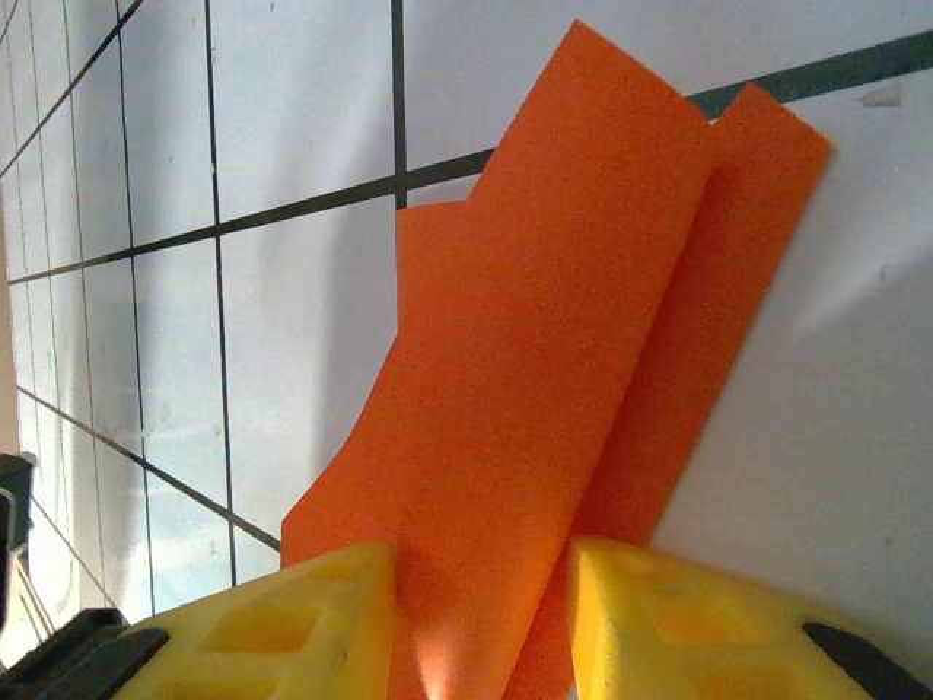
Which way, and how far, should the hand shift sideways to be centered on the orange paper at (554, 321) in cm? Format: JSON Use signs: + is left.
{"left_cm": -1.1}

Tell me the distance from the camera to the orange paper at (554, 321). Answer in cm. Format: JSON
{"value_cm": 8.6}

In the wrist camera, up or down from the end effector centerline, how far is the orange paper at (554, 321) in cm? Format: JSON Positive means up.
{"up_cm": 3.9}

